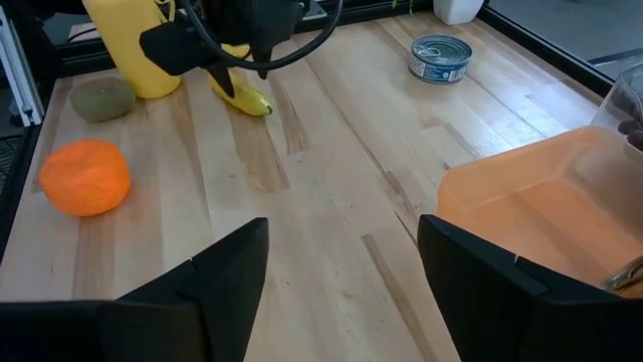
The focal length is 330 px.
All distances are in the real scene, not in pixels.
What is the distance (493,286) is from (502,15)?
0.66 meters

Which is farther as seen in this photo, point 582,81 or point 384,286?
point 582,81

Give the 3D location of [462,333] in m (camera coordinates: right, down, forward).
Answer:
(0.038, 0.042, 0.087)

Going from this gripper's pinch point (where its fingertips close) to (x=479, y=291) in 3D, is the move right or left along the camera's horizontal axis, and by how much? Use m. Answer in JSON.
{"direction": "right", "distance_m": 0.027}

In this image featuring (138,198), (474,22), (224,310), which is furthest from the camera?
(474,22)

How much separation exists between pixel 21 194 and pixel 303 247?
0.31 m

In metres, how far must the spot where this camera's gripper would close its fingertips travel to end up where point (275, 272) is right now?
0.20

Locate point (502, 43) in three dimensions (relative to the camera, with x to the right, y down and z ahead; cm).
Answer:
(30.8, -22.4, 54.4)

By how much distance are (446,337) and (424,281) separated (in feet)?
0.15

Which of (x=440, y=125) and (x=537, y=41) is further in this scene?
(x=537, y=41)

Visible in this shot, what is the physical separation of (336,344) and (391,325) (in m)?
0.05

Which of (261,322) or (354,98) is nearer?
(261,322)

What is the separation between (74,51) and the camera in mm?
512

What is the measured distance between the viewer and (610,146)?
300 mm

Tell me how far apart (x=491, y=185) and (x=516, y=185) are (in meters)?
0.04

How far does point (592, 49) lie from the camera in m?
2.14

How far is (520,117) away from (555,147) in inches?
5.07

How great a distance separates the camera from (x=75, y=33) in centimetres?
55.6

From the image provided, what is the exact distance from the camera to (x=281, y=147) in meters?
0.39

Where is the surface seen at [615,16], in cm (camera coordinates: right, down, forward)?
(222.7, -120.9, 244.3)

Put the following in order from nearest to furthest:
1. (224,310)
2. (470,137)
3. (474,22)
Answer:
(224,310) < (470,137) < (474,22)

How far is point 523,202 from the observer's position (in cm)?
33.1

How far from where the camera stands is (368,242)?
1.003 feet

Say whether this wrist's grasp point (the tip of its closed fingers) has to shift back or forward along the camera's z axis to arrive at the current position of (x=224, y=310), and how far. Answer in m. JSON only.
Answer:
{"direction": "back", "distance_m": 0.040}

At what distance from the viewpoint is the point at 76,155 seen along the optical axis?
304 millimetres

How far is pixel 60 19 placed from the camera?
1.923 ft

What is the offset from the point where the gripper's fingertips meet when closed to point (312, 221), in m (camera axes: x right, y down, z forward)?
(-0.017, 0.025, 0.212)
